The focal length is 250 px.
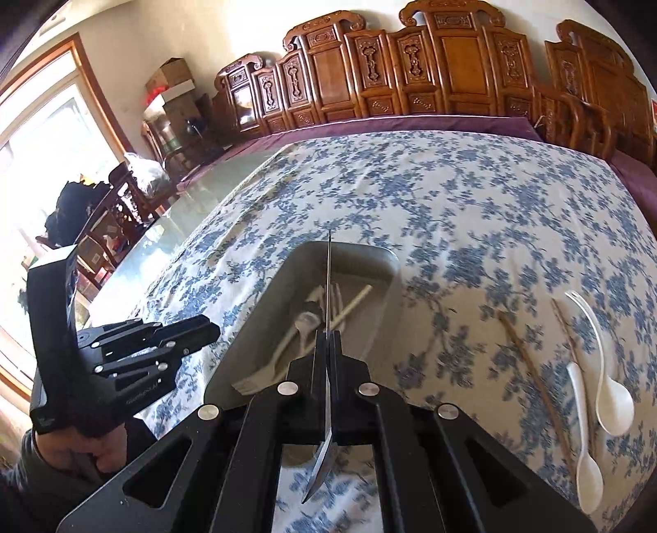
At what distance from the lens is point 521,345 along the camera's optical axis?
179 mm

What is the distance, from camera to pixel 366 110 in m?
1.112

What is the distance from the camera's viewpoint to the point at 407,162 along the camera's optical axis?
0.447 m

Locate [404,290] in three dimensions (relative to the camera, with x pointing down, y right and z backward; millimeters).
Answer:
(15, 83, -264)

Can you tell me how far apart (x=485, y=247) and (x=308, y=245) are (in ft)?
0.701

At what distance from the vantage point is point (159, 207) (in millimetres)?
1420

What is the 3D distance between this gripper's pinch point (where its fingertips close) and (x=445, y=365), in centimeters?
13.1

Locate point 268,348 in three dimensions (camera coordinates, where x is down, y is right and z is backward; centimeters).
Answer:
(7.7, -6.2, -25.7)

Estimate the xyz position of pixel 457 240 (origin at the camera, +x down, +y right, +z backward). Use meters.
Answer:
(-0.045, 0.162, -0.284)

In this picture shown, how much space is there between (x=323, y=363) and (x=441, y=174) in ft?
1.351

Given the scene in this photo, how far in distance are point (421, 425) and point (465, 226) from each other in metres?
0.295

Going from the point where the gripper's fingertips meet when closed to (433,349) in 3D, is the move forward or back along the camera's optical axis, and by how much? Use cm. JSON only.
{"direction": "forward", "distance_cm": 8.2}

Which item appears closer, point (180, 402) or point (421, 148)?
point (180, 402)

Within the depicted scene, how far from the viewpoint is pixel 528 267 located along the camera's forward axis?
224mm

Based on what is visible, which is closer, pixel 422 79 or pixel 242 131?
pixel 422 79

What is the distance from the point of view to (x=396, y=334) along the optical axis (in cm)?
23.4

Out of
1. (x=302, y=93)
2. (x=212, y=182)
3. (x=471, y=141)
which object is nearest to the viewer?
(x=471, y=141)

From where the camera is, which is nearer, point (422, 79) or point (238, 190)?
point (238, 190)

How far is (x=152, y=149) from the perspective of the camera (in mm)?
1512

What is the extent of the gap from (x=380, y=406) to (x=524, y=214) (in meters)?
0.356

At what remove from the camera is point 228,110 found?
1499 millimetres

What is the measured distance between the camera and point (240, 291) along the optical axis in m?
0.343

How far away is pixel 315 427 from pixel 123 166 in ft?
4.871

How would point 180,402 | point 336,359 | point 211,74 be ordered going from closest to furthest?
point 336,359 → point 180,402 → point 211,74

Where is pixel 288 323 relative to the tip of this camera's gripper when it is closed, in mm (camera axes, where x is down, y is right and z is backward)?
(15, -44, -145)

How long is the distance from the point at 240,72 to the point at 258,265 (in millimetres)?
1713

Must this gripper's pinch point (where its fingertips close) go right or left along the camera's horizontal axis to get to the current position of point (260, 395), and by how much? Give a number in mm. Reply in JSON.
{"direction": "left", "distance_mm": 23}
